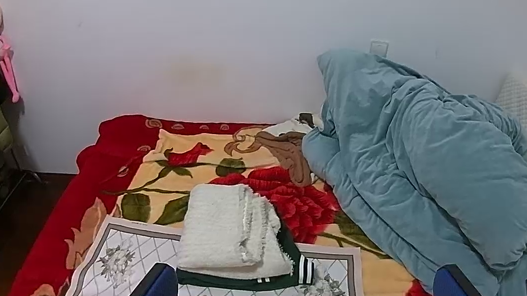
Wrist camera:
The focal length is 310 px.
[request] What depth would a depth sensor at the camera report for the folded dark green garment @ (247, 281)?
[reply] 86.3 cm
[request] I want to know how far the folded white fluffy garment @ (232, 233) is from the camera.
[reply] 81.8 cm
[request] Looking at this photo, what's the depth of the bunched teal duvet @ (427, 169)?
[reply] 94.1 cm
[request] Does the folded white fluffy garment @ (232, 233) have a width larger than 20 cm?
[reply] yes
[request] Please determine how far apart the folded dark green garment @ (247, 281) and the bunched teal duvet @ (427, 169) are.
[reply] 65.9 cm
